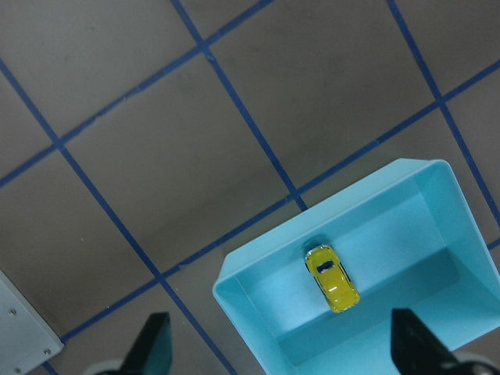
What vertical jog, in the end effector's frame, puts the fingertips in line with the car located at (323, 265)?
down by 8.7 centimeters
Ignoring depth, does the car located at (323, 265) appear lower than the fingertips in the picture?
no
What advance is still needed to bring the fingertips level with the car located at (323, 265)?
35.4 centimeters
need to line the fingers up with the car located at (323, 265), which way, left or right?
right
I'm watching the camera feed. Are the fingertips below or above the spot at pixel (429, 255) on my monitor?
below
